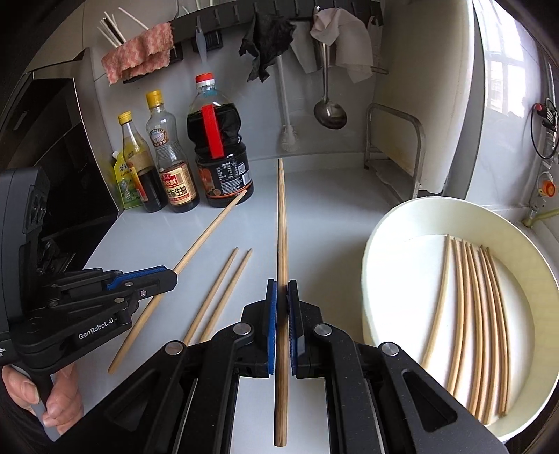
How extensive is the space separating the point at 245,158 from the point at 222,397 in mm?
399

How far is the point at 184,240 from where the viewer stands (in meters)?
0.350

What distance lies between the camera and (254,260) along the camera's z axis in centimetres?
29.8

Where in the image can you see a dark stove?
(52, 157)

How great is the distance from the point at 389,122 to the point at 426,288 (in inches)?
12.12

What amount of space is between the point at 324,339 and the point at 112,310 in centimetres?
11.2

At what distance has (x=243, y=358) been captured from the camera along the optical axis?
6.7cm

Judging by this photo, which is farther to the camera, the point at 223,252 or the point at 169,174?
the point at 169,174

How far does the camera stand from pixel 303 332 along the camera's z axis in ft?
0.256

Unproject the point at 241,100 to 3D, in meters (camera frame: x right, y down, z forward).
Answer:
(-0.085, -0.302, 0.396)

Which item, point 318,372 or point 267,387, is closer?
point 318,372

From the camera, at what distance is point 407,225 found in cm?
23.5

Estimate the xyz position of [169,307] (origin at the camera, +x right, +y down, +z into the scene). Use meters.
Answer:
(-0.147, 0.092, 0.247)

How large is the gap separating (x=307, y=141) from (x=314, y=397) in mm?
481

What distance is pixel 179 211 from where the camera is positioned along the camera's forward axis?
0.422m

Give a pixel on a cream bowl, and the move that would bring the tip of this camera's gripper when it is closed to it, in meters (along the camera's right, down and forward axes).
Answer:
[402,213], offset (0.139, -0.065, 0.090)

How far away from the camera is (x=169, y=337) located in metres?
0.213

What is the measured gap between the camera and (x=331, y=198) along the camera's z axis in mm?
393

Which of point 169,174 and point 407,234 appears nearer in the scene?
point 407,234
